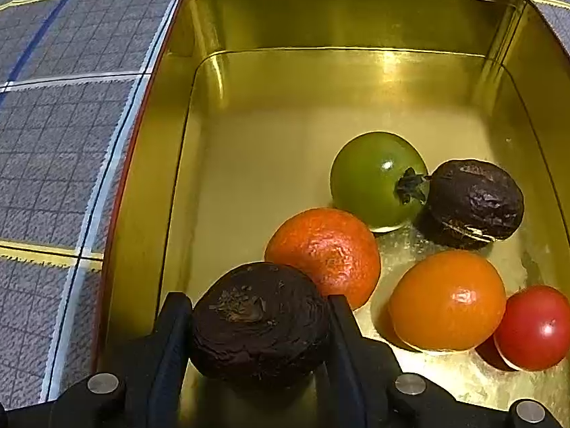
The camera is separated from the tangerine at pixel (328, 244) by 126 mm.
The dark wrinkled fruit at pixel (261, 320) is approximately 35 mm in width.
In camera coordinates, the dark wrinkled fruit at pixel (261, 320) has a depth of 98 mm.
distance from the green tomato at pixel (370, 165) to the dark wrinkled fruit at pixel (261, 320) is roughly 66 mm
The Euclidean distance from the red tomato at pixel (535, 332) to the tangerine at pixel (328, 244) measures 78 mm.
